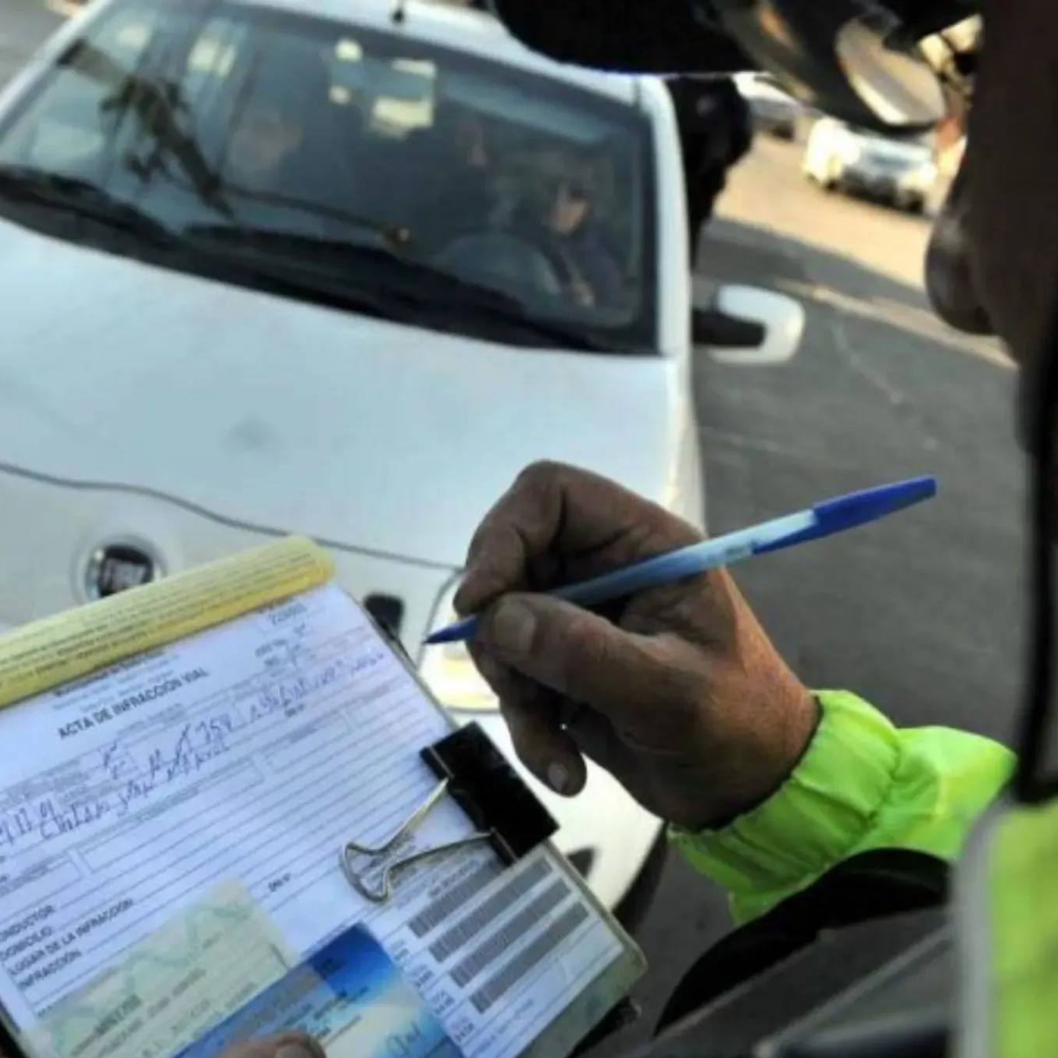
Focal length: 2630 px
Can you tell whether the black binder clip at column 476, row 800 is broader than 8.4 centimetres? Reply YES or NO. NO
What would a ruler say the blue ballpoint pen at column 730, row 547 is, lengthwise, in centimeters? Digits only. 14.6
What would you say the width of the blue ballpoint pen at column 730, row 547 is, in centimeters? Digits only. 0.8
What is the distance between the camera and the blue ballpoint pen at column 730, row 547, in centimeters? Digits only. 71.7
I'd like to know the width of the pen cap at column 857, row 509. Report lengths in centimeters. Digits only. 0.9
